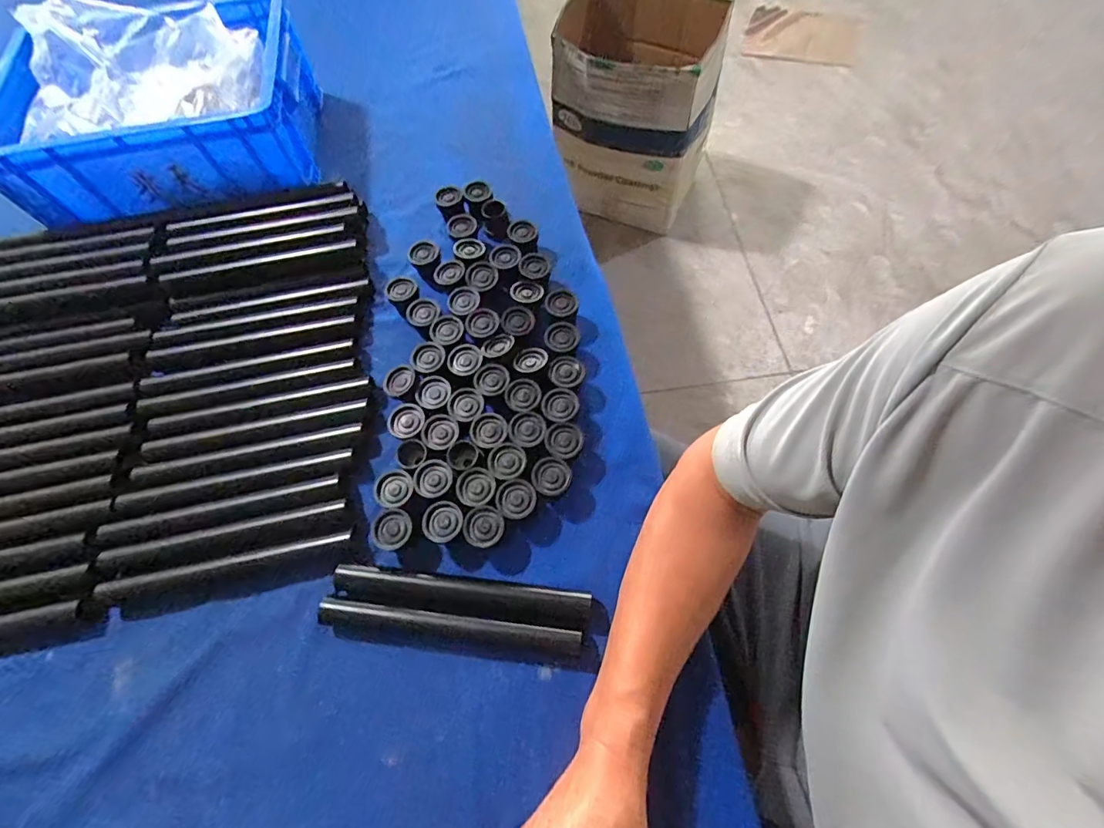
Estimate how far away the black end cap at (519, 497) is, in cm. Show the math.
Endpoints: (495, 499), (537, 499)
Physical size ≈ 3.8 cm
Apparent size = 537 − 495 = 42 px
Focal length ≈ 480 px
Distance = focal length × physical size / apparent size = 480 × 3.8 / 42 = 43.4 cm
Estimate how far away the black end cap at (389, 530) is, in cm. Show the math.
Endpoints: (391, 509), (391, 551)
Physical size ≈ 3.8 cm
Apparent size = 551 − 509 = 42 px
Distance = focal length × physical size / apparent size = 480 × 3.8 / 42 = 43.4 cm
